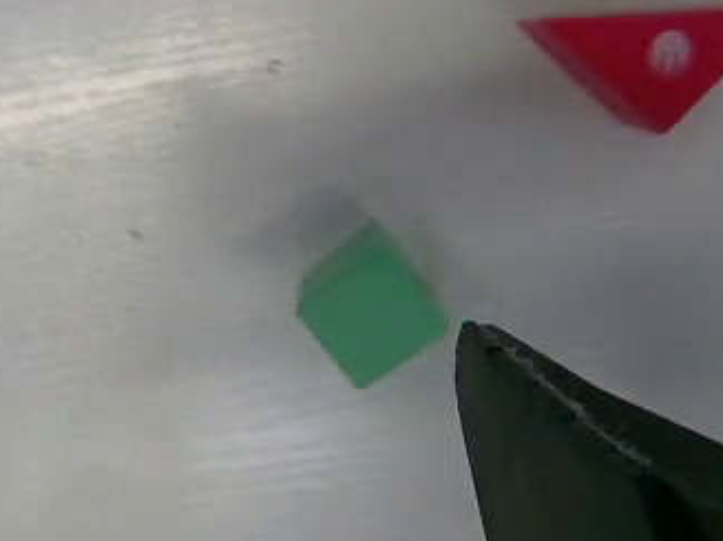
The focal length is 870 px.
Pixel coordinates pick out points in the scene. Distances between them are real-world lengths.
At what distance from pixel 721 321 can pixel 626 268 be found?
0.032 m

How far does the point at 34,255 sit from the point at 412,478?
0.134 metres

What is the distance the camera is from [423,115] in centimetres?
24.7

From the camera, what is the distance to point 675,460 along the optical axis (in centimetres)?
9.0

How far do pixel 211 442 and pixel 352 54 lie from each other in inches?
4.93

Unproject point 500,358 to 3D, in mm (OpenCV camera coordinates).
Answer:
(19, 12, 126)

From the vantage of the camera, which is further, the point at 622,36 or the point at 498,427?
the point at 622,36

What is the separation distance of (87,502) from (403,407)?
10.5cm

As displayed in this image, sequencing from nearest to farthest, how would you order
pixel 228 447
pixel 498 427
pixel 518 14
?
pixel 498 427 < pixel 518 14 < pixel 228 447

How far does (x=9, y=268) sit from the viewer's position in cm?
25.2

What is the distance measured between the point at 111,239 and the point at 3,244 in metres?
0.033

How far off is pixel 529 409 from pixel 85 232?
0.174 metres

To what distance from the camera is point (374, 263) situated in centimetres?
22.9

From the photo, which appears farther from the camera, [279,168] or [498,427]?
[279,168]

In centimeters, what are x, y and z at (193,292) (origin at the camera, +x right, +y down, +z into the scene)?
(-5.0, 0.7, 25.6)

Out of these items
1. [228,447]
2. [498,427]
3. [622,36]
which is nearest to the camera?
[498,427]

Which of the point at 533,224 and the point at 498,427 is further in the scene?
the point at 533,224

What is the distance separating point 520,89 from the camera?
24.6cm

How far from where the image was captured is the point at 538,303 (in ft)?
0.858

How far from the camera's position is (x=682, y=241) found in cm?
25.9

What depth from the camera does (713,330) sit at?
0.872ft

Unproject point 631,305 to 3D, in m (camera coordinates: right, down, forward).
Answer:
(0.077, 0.010, 0.263)

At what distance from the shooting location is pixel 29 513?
27.2cm
